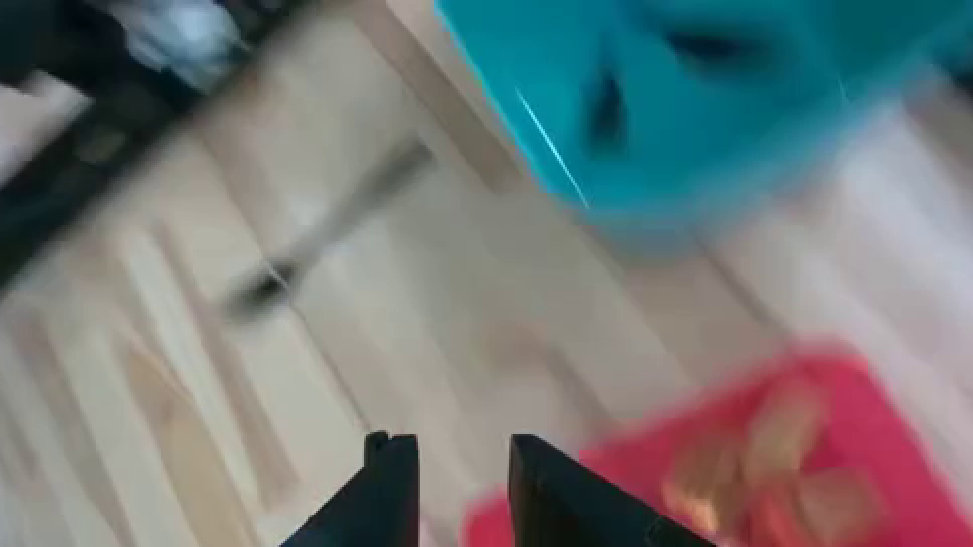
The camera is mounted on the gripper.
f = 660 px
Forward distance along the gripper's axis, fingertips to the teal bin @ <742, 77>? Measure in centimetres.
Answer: Roughly 28 cm.
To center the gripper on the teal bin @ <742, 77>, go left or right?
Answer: It's right for the teal bin @ <742, 77>.
